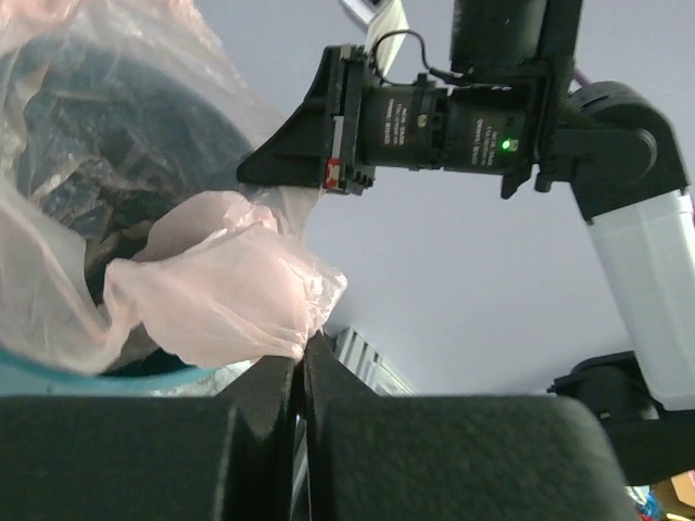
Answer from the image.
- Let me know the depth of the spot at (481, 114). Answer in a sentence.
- The range from the camera to the spot at (481, 114) is 0.298 metres.
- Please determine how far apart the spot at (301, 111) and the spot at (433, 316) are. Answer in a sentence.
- The distance separating the spot at (301, 111) and the spot at (433, 316) is roughly 0.541 metres.
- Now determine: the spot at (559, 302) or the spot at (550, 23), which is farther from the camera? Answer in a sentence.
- From the camera's viewpoint, the farther of the spot at (559, 302) and the spot at (550, 23) is the spot at (559, 302).
